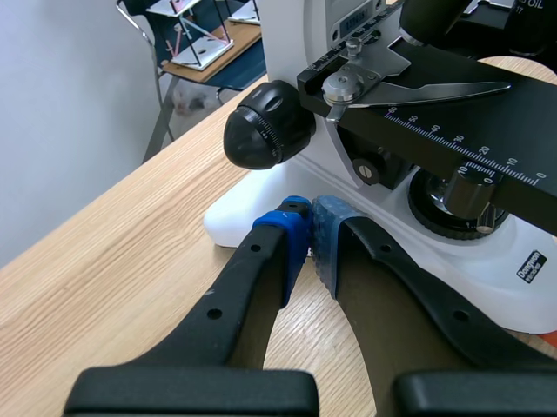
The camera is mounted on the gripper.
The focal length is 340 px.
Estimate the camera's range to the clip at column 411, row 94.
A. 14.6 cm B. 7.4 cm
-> A. 14.6 cm
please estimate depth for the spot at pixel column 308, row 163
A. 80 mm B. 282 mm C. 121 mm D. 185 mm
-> B. 282 mm
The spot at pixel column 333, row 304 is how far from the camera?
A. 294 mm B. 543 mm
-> A. 294 mm
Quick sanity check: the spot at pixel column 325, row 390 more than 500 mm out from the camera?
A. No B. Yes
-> A. No
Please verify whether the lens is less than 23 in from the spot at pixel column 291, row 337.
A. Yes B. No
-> A. Yes
